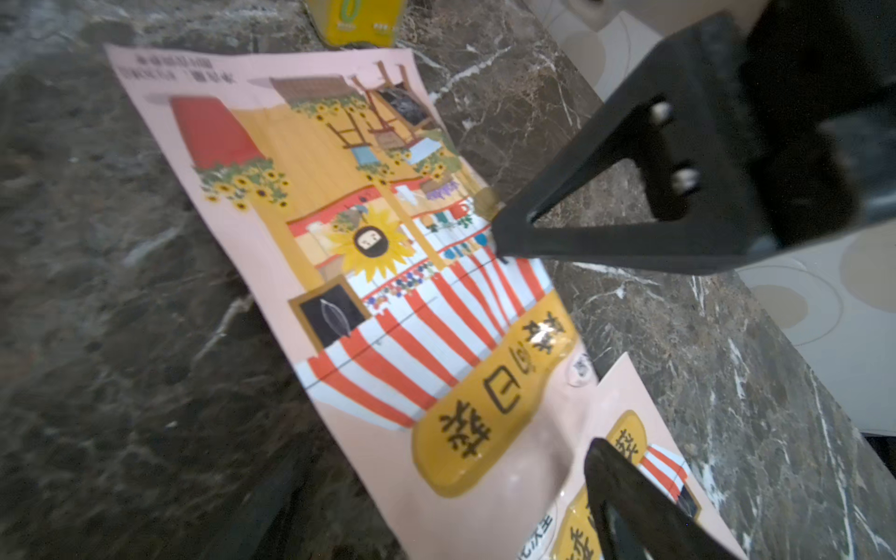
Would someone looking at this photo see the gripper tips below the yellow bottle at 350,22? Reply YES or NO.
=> YES.
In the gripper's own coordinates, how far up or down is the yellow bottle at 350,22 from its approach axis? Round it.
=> Up 5 in.
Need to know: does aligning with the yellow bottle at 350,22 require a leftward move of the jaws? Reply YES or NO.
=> YES.
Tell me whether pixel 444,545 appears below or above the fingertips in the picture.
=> Below.
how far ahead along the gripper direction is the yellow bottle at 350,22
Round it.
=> 5 in.
